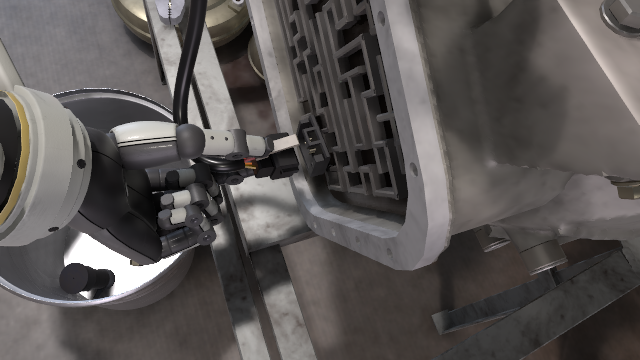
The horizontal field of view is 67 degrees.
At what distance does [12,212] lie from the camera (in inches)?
7.04

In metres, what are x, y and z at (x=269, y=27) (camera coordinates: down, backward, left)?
(-0.112, -0.353, 0.037)

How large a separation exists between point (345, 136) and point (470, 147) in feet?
0.323

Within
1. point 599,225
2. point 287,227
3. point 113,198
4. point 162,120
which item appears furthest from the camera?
point 162,120

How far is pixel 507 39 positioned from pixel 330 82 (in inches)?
5.05

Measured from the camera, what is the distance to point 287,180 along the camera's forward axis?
0.406 meters

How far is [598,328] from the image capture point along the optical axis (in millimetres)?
885

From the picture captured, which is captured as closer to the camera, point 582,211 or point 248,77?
point 582,211

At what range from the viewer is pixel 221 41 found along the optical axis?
94.0 cm

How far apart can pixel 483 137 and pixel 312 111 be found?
15.2cm

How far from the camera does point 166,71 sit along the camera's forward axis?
429 millimetres

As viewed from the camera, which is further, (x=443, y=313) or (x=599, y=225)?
(x=443, y=313)

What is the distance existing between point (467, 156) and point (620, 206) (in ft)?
0.316

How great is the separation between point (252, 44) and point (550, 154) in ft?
2.821

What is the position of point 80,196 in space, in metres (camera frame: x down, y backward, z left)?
(0.007, -0.200, 0.099)

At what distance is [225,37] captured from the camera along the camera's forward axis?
3.052 feet

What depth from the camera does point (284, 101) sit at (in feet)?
1.172

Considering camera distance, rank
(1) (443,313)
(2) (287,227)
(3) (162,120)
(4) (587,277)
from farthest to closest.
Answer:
1. (1) (443,313)
2. (3) (162,120)
3. (4) (587,277)
4. (2) (287,227)

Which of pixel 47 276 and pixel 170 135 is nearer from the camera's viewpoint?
pixel 170 135

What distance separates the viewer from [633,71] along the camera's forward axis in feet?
0.461

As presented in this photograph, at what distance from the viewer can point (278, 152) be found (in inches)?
11.81

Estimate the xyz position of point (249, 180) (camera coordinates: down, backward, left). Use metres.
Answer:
(0.000, -0.400, 0.059)

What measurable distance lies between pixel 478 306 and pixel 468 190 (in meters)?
0.617
